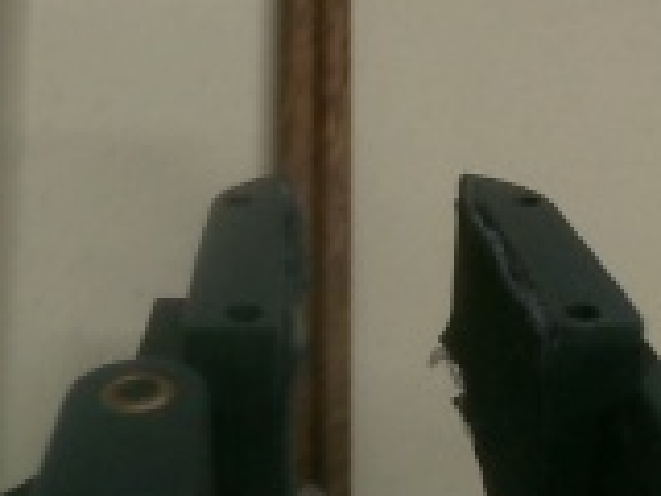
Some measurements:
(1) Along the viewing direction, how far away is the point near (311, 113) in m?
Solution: 0.15 m
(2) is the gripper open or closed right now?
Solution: it's open
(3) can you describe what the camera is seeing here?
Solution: two dark gripper fingers reach up from the bottom of the view in front of a plain, pale beige surface. a brown wood-looking strip runs vertically behind the left finger. the picture is dim and a bit blurry, and nothing is being held.
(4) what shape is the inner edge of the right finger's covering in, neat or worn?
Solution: it looks worn, with a ragged, frayed bit sticking out.
